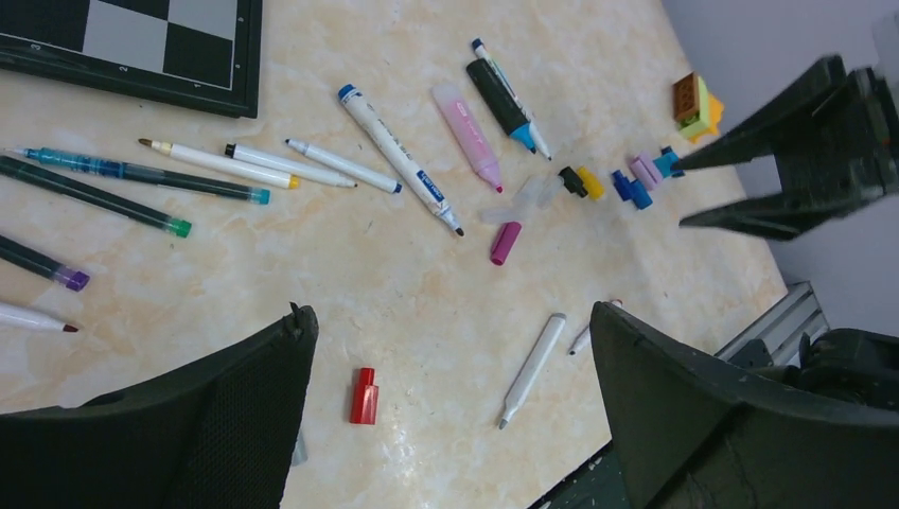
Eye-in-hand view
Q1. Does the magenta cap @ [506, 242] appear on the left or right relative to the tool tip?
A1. right

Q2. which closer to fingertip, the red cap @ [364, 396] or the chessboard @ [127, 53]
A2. red cap

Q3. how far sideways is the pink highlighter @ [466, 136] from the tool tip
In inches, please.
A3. 0.3 to the right

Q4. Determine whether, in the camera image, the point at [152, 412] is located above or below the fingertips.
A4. below

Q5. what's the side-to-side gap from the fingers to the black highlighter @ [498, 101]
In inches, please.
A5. 1.5 to the right

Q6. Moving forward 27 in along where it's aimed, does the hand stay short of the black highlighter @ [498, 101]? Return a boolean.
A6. false

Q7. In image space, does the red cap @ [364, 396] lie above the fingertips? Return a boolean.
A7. false

